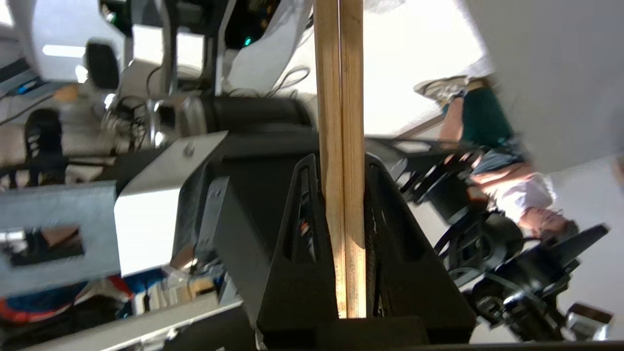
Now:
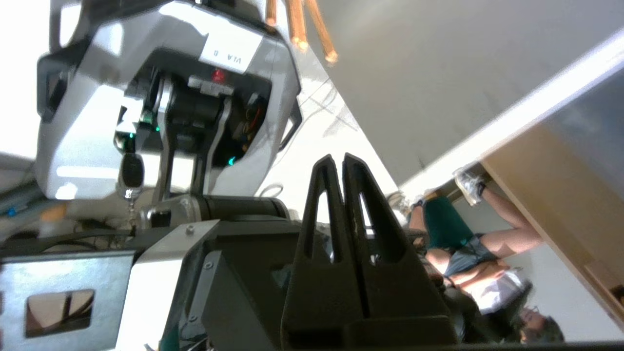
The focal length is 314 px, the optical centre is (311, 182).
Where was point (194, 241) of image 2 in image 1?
[194, 165]
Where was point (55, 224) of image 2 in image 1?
[71, 103]
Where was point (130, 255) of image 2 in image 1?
[112, 186]
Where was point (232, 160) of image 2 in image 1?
[249, 40]
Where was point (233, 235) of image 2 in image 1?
[243, 155]
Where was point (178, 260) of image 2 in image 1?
[174, 189]
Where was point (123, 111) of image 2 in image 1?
out of view
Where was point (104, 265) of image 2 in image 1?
[79, 199]
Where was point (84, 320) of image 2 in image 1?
[77, 248]
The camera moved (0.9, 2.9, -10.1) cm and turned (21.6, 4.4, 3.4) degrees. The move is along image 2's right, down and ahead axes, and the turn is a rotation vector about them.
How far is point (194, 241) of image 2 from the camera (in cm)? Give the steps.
Same point in image 1: (194, 165)
Lens distortion: small
Corrected for the turn = (194, 165) rotated by (-21.6, -4.4, -3.4) degrees = (160, 297)
Parallax in y = 297 - 241 = 56 px
Pixels from centre = 297 - 182 = 115 px
Depth = (focal length · move down - pixels from centre · move ahead) / parallax = (314 · 2.9 - 115 · (-10.1)) / 56 = (910.6 - (-1161.5)) / 56 = 2072.1 / 56 = 37.0 cm
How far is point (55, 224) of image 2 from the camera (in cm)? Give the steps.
Same point in image 1: (71, 103)
Lens distortion: small
Corrected for the turn = (71, 103) rotated by (-21.6, -4.4, -3.4) degrees = (33, 238)
Parallax in x = 33 - 55 = -22 px
Pixels from centre = 33 - 311 = -278 px
Depth = (focal length · move right - pixels from centre · move ahead) / parallax = (314 · 0.9 - (-278) · (-10.1)) / (-22) = (282.6 - 2807.8) / (-22) = -2525.2 / (-22) = 114.8 cm
